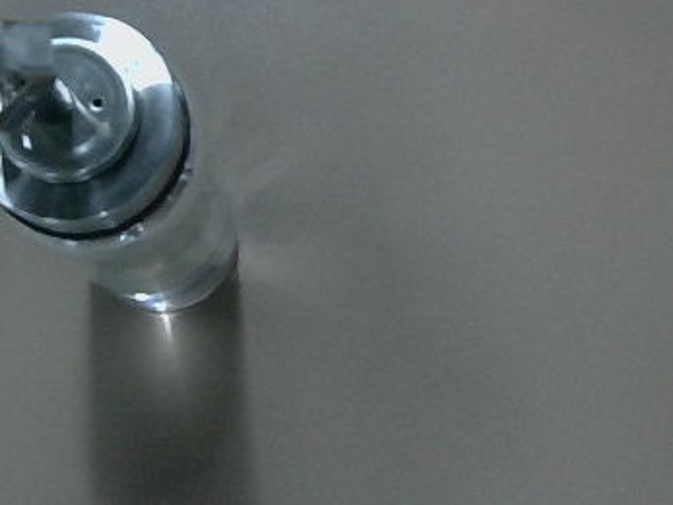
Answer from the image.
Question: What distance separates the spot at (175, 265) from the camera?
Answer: 30.9 cm

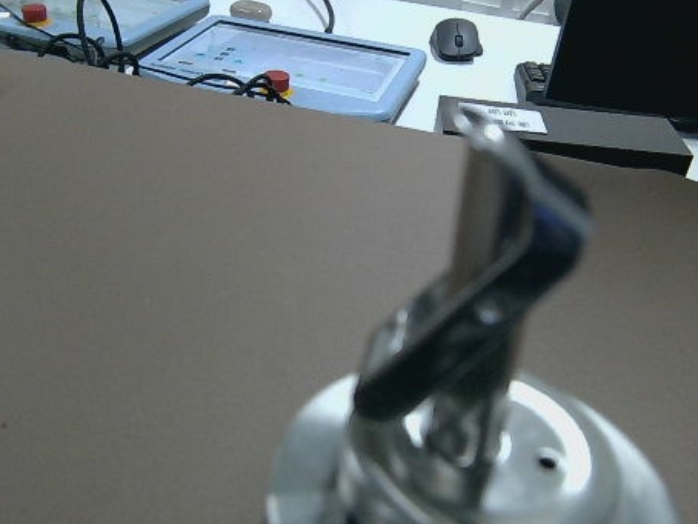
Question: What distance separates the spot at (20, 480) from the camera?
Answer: 27.1 cm

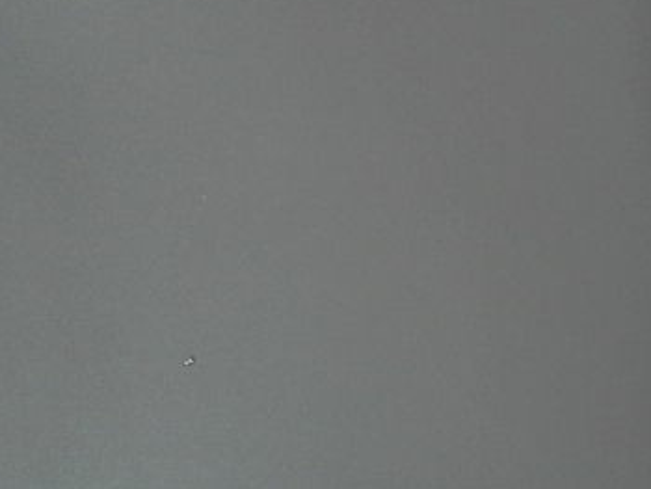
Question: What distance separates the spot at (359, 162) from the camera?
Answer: 34.4 cm

